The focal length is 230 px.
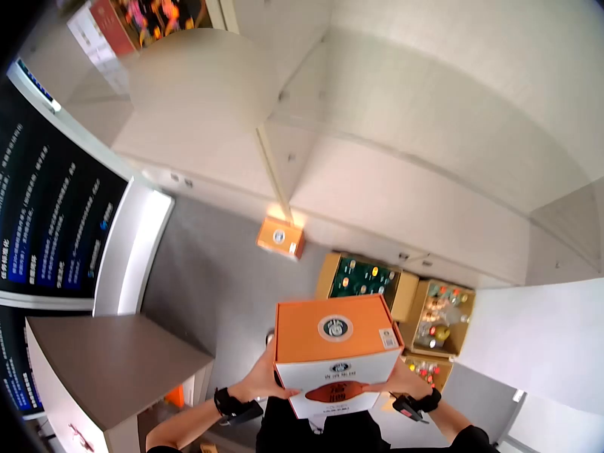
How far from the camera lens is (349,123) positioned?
731 millimetres

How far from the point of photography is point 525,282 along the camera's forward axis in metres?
0.630

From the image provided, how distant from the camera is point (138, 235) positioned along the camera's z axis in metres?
1.293

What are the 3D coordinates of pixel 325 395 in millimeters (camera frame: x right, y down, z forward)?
(32, 282, 312)

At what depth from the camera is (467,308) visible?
0.967 metres

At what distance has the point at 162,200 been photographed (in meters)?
1.370

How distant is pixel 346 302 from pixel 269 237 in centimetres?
67.8

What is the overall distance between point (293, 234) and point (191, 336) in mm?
927

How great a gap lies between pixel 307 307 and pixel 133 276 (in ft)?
4.775

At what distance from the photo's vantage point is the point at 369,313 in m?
0.317

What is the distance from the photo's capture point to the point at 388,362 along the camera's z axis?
271 millimetres

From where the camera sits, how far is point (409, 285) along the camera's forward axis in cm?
105.5

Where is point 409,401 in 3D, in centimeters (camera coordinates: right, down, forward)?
(19.2, 33.3, 31.0)

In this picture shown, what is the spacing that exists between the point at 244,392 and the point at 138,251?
1.379 m

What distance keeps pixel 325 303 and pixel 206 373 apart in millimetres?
1107

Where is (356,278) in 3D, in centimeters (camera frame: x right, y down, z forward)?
(25.9, 25.1, 107.0)

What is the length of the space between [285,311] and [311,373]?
0.341 ft

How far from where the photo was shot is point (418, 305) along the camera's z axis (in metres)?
1.033
